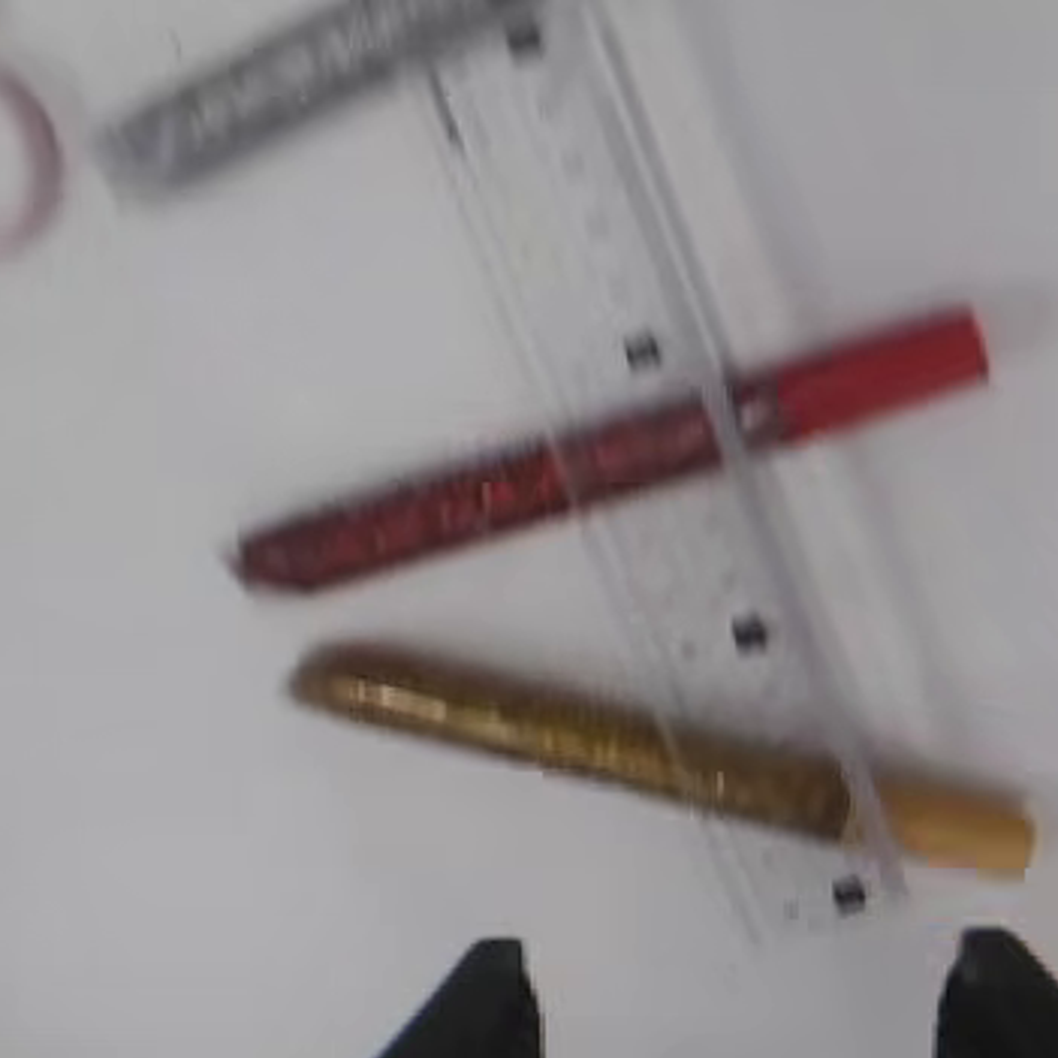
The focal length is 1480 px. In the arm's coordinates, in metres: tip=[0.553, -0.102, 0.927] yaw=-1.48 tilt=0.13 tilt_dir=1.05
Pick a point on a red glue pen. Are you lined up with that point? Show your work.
Red glue pen: pixel (619, 453)
Spot straight below the gripper: (798, 535)
Error right in the picture ≈ -0.029 m
Error up in the picture ≈ 0.017 m
Picture right, in the arm's axes = (cos(yaw), sin(yaw)) = (cos(-1.48), sin(-1.48)) = (0.091, -0.996)
Picture up, in the arm's axes = (-sin(yaw), cos(yaw)) = (0.996, 0.091)
Move = error right * picture right + error up * picture up = -0.029 * (0.091, -0.996) + 0.017 * (0.996, 0.091) = (0.014, 0.030) m
Goal = tip + move = (0.553, -0.102) + (0.014, 0.030) = (0.567, -0.072) m
Distance to move = sqrt(0.014^2 + 0.030^2) = 0.033 m
Lined up (within 0.02 m)? 0.033 >= 0.02, so no
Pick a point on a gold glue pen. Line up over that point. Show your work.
Gold glue pen: pixel (649, 752)
Spot straight below the gripper: (798, 535)
Error right in the picture ≈ -0.024 m
Error up in the picture ≈ -0.034 m
Picture right, in the arm's axes = (cos(yaw), sin(yaw)) = (cos(-1.48), sin(-1.48)) = (0.091, -0.996)
Picture up, in the arm's axes = (-sin(yaw), cos(yaw)) = (0.996, 0.091)
Move = error right * picture right + error up * picture up = -0.024 * (0.091, -0.996) + (-0.034) * (0.996, 0.091) = (-0.036, 0.021) m
Goal = tip + move = (0.553, -0.102) + (-0.036, 0.021) = (0.517, -0.081) m
Distance to move = sqrt((-0.036)^2 + 0.021^2) = 0.042 m
Lined up already (within 0.02 m)? 0.042 >= 0.02, so no
